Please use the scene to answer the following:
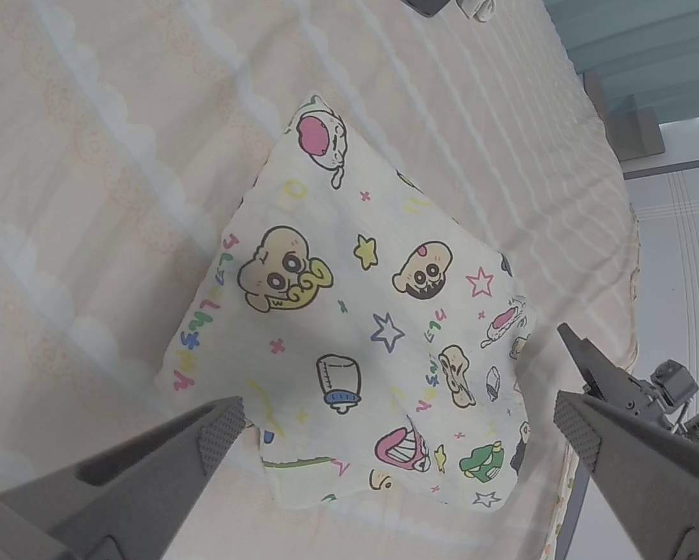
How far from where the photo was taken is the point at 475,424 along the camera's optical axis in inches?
9.23

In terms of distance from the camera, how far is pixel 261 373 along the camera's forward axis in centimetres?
16.5

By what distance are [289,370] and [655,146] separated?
162.6 cm

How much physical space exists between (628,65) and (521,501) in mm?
1660

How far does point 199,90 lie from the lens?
0.541ft

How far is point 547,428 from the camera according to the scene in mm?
436

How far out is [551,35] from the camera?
707 millimetres

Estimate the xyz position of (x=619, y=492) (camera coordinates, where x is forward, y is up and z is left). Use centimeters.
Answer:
(5.8, -5.5, -6.3)

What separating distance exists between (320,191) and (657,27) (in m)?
1.611

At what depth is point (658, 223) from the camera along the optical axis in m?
0.829

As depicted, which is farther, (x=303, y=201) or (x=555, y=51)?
(x=555, y=51)

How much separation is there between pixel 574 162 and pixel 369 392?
28.23 inches

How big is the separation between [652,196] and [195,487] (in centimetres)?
145.9

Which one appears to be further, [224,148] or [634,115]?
[634,115]

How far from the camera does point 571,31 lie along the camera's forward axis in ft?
3.088

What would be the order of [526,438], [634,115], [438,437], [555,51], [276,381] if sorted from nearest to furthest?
[276,381] < [438,437] < [526,438] < [555,51] < [634,115]

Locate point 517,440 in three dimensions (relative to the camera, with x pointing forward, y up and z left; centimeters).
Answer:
(26.7, -15.0, -14.7)

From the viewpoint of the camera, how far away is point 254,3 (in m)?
0.179

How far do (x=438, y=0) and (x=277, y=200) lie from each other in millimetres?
326

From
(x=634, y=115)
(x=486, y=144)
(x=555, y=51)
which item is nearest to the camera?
(x=486, y=144)

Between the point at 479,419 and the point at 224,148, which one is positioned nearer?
the point at 224,148

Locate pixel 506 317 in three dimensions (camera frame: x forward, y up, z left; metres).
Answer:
(0.266, -0.035, -0.134)

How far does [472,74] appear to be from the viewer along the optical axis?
360 mm
